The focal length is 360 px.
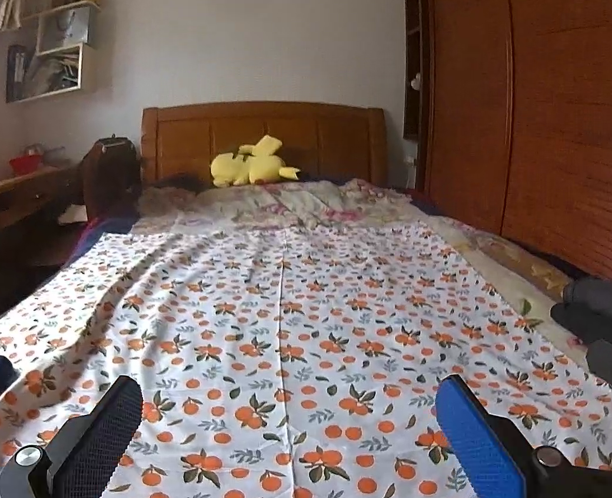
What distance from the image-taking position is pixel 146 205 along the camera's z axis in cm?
161.0

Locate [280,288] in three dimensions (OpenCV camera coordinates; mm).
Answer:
(-58, 92, 839)

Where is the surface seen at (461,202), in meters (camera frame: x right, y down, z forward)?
(0.732, -0.227, 1.588)

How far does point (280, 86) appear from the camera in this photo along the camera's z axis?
208.8 centimetres

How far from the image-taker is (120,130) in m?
1.98

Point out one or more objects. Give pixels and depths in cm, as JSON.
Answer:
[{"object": "yellow plush toy", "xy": [252, 164], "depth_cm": 191.2}, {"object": "wardrobe", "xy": [556, 88], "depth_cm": 89.3}]

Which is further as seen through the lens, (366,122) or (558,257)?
(366,122)

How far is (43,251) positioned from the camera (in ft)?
4.16

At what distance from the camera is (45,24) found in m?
1.46

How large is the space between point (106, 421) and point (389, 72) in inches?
98.25

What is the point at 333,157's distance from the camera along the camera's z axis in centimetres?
215.1

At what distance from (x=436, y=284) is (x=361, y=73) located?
1.77m

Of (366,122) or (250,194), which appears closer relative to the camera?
(250,194)

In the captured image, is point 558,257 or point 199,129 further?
point 199,129

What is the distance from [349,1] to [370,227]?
1.67 meters

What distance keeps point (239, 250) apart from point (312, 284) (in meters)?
0.33

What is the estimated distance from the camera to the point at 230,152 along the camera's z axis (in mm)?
2035

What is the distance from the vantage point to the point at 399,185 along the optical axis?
2383mm
